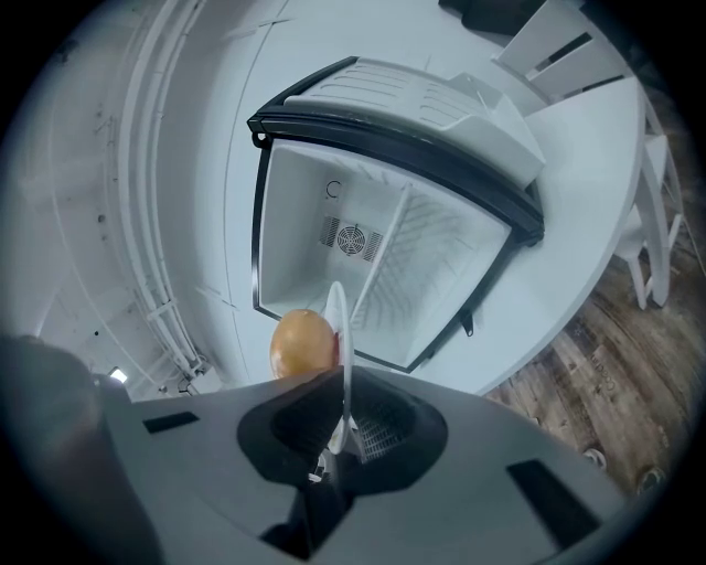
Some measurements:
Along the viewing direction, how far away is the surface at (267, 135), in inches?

roughly 8.2 in

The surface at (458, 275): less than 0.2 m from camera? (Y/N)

N

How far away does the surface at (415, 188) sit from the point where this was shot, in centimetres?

roughly 25.3 cm

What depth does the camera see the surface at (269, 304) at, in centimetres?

roughly 41.8 cm

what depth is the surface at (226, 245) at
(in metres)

roughly 1.129 m

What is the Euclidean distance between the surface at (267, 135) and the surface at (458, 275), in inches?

roughly 17.4 in

